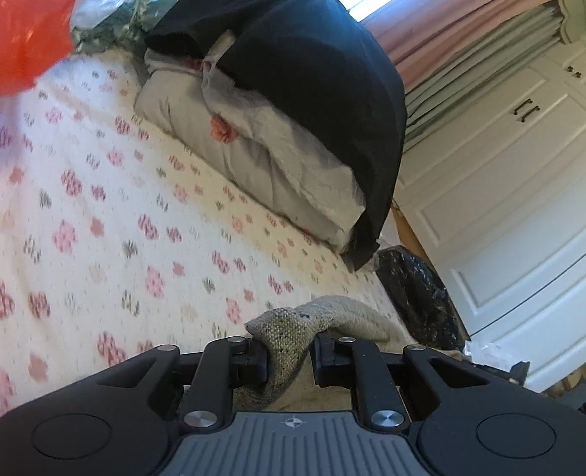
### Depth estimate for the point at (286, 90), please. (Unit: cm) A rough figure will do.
49 cm

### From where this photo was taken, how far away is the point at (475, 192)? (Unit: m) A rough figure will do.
1.24 m

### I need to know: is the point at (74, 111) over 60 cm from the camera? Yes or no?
No

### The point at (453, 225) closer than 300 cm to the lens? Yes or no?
Yes

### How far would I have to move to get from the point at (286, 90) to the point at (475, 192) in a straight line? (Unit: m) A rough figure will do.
1.12 m

